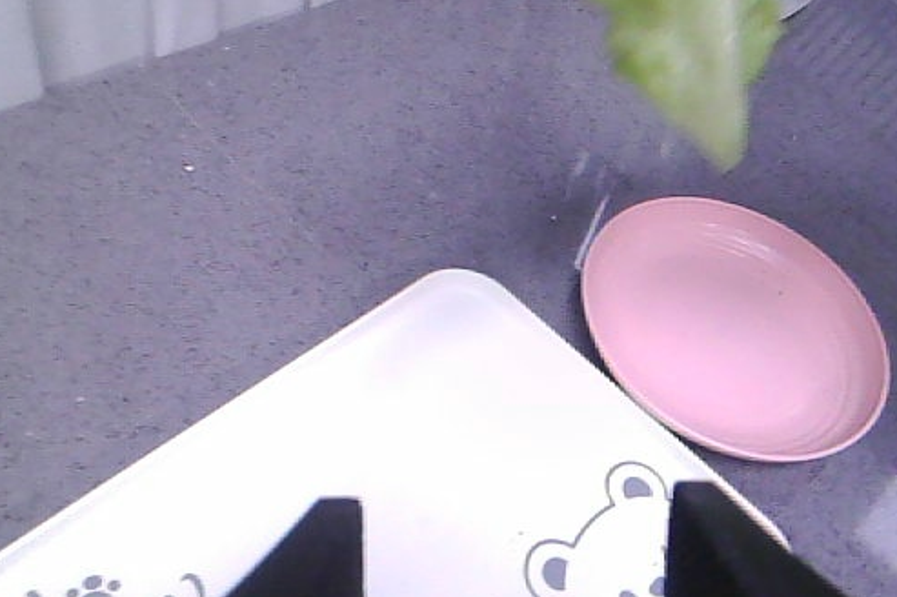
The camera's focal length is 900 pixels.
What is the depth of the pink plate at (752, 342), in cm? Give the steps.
True size ≈ 19.8 cm
Edge pixels: (596, 238), (873, 423)
Apparent size = √((873 - 596)² + (423 - 238)²) = 333 px
Depth = focal length · true size / apparent size = 900 · 19.8 / 333 = 53.5 cm
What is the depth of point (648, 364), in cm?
54.3
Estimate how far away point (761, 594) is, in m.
0.089
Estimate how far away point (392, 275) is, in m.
0.551
